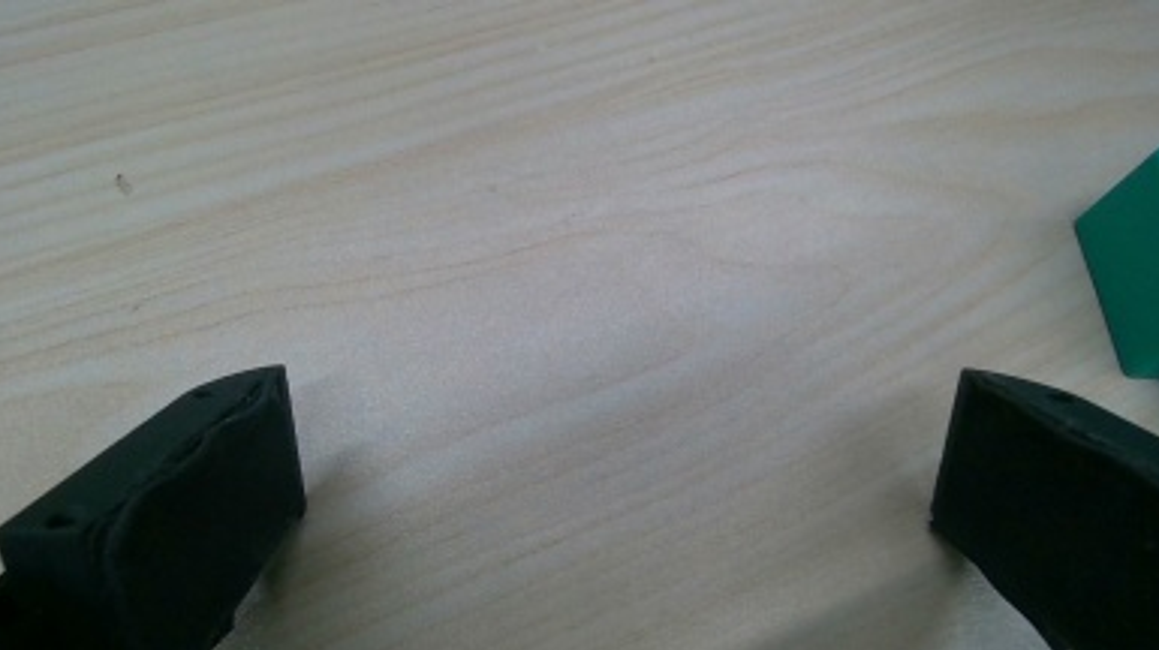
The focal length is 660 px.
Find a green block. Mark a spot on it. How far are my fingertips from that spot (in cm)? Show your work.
Where the fingertips would meet: pixel (614, 405), depth: about 11.4 cm
Green block: pixel (1139, 230), depth: about 10.4 cm
Ahead = object depth - fingertip depth = 10.4 - 11.4 = -1.0 cm
Right of the fingertips: about 8.4 cm
Down from the fingertips: about -2.9 cm
Total distance = sqrt(ahead^2 + right^2 + down^2) = sqrt((-1.0)^2 + 8.4^2 + (-2.9)^2) = 8.9 cm
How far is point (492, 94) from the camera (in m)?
0.13
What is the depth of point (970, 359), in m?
0.11
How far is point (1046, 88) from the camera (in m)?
0.13
